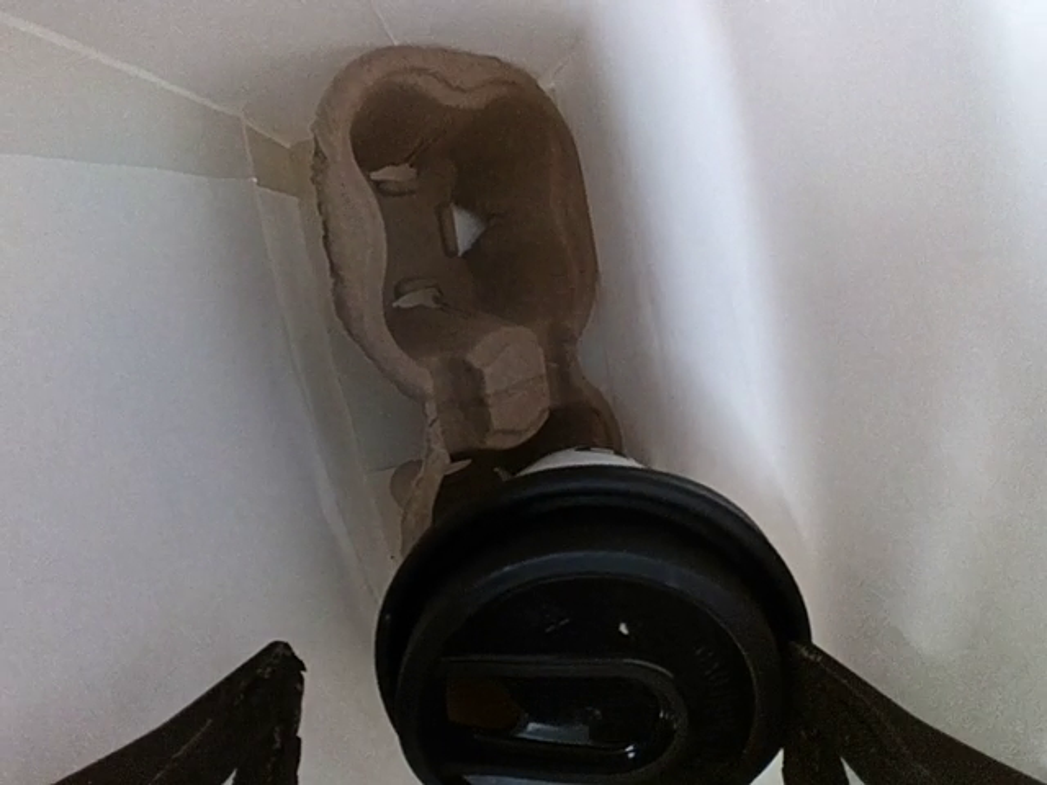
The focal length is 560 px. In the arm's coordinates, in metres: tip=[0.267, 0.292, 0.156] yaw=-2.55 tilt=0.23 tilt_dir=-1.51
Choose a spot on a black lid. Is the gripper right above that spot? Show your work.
Black lid: pixel (586, 628)
Spot straight below the gripper: (540, 686)
Gap right in the image ≈ 0.008 m
Gap up in the image ≈ 0.014 m
Image right, in the arm's axes = (cos(yaw), sin(yaw)) = (cos(-2.55), sin(-2.55)) = (-0.830, -0.558)
Image up, in the arm's axes = (-sin(yaw), cos(yaw)) = (0.558, -0.830)
Move = gap right × image right + gap up × image up = 0.008 × (-0.830, -0.558) + 0.014 × (0.558, -0.830) = (0.001, -0.016) m
Goal = tip + move = (0.267, 0.292) + (0.001, -0.016) = (0.268, 0.276) m
Length of the move = √(0.001² + (-0.016)²) = 0.016 m
Lined up (within 0.02 m)? 0.016 < 0.02, so yes
